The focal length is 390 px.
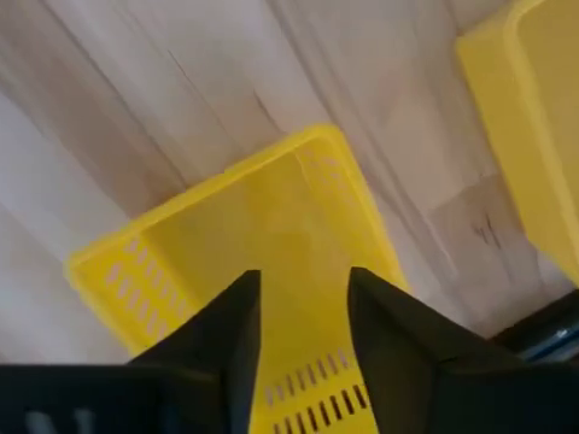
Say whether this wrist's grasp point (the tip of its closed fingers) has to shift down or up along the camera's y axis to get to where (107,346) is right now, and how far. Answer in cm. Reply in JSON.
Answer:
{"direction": "down", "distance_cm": 5.7}

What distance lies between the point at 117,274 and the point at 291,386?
0.428 ft

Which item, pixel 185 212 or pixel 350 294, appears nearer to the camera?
pixel 350 294

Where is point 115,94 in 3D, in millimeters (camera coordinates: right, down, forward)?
(-79, -56, 172)

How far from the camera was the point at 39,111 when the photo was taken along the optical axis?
0.169 meters

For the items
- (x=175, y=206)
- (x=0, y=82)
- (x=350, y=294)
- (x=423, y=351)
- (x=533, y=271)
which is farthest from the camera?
(x=533, y=271)

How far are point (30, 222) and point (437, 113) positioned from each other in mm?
212

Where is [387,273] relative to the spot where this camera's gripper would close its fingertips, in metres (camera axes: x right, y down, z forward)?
(0.038, 0.005, 0.060)

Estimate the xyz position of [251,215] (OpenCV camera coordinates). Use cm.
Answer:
(-2.0, -0.1, 20.3)

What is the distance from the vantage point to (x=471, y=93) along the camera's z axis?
199mm

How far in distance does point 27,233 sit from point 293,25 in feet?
0.541

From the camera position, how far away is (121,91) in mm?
172

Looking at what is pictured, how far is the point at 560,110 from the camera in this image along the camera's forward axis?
208 mm

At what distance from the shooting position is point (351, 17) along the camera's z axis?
0.579ft

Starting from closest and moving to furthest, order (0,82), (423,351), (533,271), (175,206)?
1. (423,351)
2. (175,206)
3. (0,82)
4. (533,271)

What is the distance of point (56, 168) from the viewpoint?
0.179 m

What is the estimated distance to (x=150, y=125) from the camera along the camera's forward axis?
0.179 m

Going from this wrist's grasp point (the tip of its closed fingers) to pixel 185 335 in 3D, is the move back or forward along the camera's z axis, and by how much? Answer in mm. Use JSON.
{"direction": "back", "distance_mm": 45}

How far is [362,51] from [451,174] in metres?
0.083

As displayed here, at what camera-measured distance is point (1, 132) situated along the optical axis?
16.9cm

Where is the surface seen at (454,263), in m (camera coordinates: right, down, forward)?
(0.099, 0.028, 0.238)

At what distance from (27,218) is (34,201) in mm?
10

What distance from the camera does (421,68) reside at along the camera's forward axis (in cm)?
19.0

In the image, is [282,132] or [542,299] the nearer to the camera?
[282,132]

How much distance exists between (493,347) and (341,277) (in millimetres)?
162

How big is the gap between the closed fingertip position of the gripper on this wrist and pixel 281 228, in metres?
0.100
